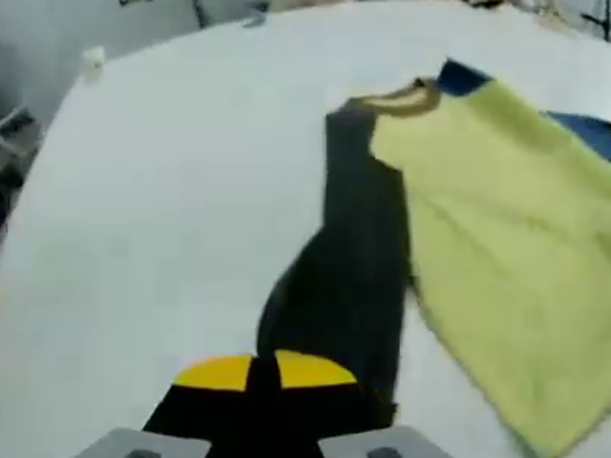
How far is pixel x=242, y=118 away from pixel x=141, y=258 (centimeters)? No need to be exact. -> Approx. 19cm
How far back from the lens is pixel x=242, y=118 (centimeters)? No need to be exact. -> Approx. 32cm
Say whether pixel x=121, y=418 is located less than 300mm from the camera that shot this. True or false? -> True
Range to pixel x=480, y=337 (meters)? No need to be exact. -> Approx. 0.16m
